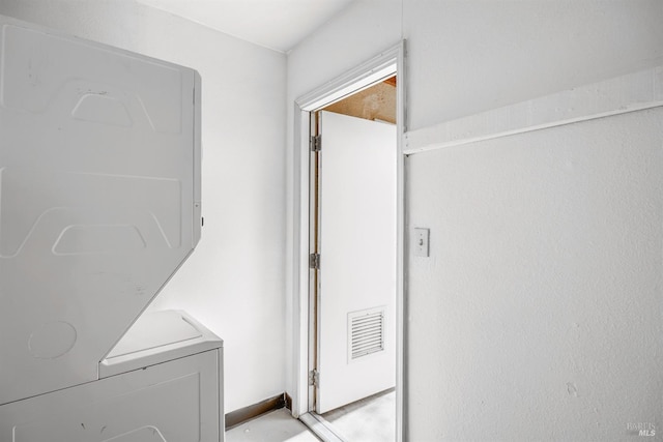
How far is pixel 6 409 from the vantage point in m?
0.88

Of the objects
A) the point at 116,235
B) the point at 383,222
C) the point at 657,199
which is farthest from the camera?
the point at 383,222

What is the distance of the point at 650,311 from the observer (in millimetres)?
842

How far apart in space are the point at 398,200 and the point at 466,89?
0.50 meters

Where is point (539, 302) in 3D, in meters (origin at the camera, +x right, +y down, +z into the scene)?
(0.64, 0.25, 1.04)

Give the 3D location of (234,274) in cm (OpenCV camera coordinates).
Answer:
(-58, 32, 201)

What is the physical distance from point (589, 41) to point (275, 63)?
1723 mm

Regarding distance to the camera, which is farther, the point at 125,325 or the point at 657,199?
the point at 125,325

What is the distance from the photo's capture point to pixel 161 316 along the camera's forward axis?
1.59m

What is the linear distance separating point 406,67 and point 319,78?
66 cm

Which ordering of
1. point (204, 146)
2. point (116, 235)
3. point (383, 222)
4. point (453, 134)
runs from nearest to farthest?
point (116, 235) < point (453, 134) < point (204, 146) < point (383, 222)

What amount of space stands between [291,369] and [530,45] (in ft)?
6.79

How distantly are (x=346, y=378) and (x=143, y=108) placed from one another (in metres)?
1.91

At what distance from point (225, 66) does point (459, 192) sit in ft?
5.01

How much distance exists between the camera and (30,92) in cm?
88

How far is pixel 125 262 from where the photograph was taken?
1016 mm

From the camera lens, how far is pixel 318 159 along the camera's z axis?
2.14m

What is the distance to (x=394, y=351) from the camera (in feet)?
7.76

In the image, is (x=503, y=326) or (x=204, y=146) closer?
(x=503, y=326)

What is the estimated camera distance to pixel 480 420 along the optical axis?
1188 millimetres

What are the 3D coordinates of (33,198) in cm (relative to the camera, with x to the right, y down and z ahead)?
(-79, -6, 89)

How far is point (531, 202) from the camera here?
1056 millimetres
